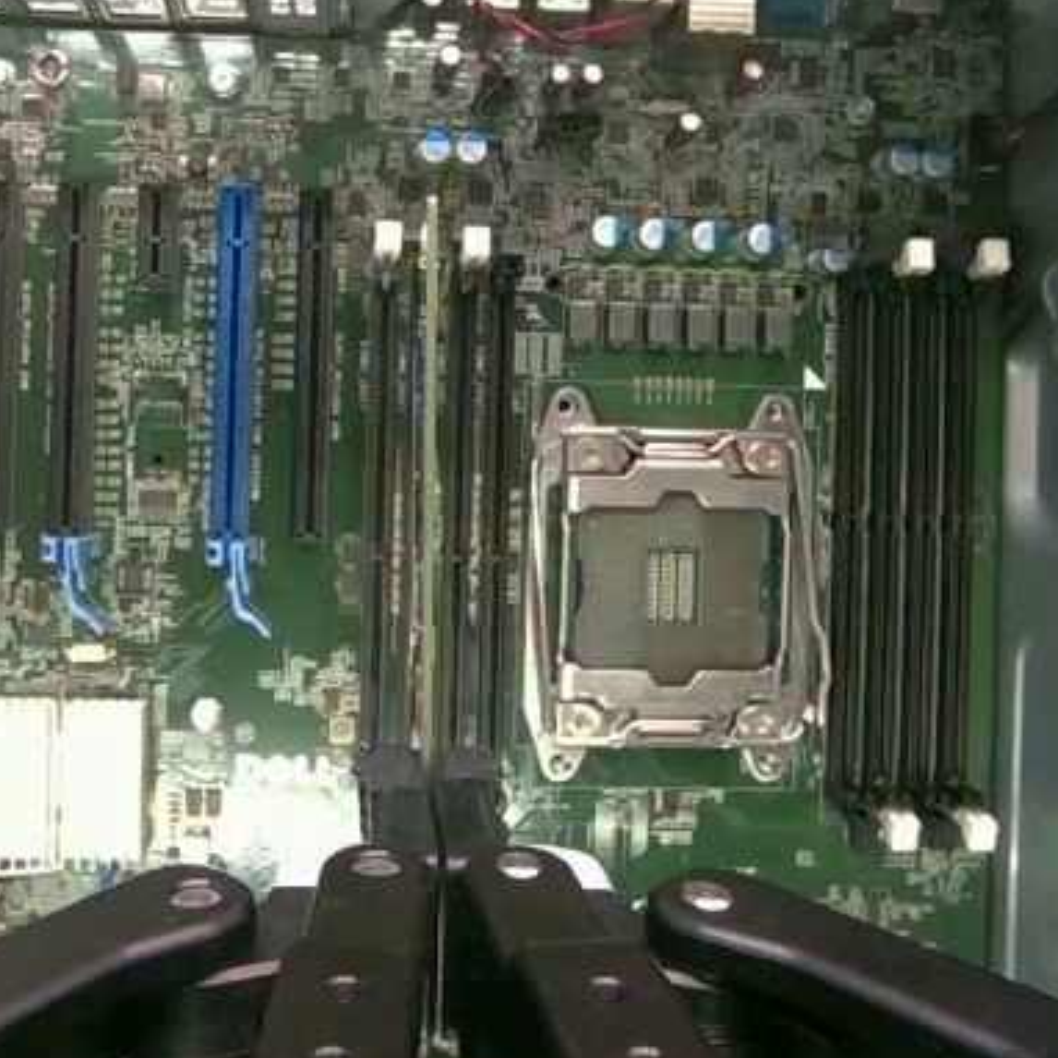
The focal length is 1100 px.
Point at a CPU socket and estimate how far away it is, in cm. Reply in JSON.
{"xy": [674, 632], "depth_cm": 28.6}
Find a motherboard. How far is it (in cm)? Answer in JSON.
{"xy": [286, 405], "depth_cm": 28.4}
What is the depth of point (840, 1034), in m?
0.089
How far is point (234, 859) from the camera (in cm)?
28.3
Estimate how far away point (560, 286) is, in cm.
28.8
